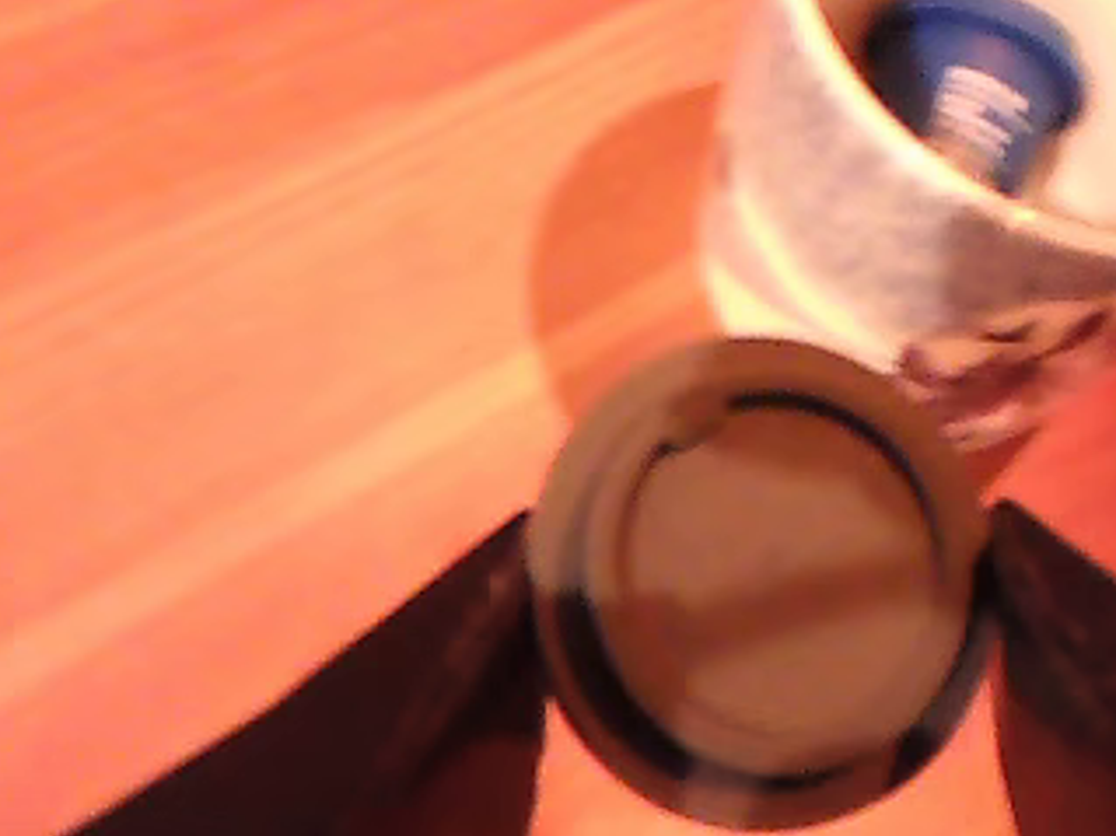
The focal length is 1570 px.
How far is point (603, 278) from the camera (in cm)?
25.7
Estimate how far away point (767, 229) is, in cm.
22.0
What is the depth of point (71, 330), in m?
0.235
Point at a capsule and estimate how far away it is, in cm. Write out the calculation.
Location: (757, 571)
Endpoints: (749, 339), (768, 829)
Span in pixels = √((768 - 749)² + (829 - 339)²) = 490 px
Real span ≈ 3.5 cm
Depth = focal length · real span / span in pixels = 1570 · 3.5 / 490 = 11.2 cm
